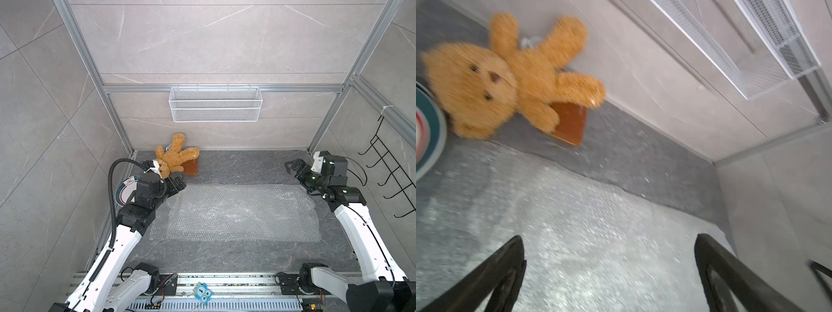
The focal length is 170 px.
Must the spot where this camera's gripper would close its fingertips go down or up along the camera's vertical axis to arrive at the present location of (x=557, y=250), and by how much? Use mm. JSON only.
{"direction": "down", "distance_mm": 114}

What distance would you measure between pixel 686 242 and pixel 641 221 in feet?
0.59

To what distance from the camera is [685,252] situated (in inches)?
20.50

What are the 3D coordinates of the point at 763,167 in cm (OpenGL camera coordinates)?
(58.7, -4.4, -78.8)

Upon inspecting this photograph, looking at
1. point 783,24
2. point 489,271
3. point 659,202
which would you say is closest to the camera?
point 489,271

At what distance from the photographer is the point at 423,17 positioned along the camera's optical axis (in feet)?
1.04

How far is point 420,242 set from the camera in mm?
214

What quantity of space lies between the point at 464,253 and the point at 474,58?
0.28m

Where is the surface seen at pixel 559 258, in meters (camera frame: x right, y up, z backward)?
(-0.117, -0.173, -0.309)

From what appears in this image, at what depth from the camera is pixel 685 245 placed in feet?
1.75

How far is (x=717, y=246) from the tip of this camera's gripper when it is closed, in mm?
52

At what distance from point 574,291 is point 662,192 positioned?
350 mm

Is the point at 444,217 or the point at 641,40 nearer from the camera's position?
the point at 444,217

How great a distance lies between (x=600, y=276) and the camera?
34.4 centimetres

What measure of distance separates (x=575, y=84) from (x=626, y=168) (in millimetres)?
251

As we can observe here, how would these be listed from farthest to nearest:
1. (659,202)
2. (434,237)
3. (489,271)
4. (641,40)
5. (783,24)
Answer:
(659,202) → (641,40) → (783,24) → (434,237) → (489,271)

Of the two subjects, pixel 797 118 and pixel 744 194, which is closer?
pixel 797 118

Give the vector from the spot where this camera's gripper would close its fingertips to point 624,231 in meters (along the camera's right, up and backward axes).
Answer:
(0.006, -0.118, -0.321)

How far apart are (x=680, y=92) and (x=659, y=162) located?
231 mm

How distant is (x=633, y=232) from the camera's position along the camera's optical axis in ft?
1.42

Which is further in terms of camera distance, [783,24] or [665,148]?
[665,148]

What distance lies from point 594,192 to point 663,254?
241 millimetres

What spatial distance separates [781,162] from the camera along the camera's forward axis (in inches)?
29.34

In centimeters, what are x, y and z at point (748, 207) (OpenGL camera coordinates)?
(52.5, -20.3, -78.8)

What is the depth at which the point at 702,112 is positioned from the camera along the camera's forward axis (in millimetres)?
673

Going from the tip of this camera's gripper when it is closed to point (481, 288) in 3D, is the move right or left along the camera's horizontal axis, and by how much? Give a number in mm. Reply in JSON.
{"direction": "left", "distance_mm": 46}

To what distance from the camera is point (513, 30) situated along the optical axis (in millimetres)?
306
